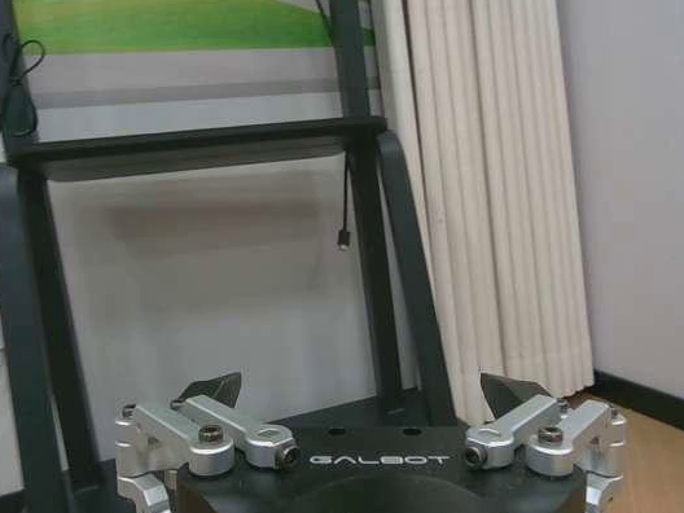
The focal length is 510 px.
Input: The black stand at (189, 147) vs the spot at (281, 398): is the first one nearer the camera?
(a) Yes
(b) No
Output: a
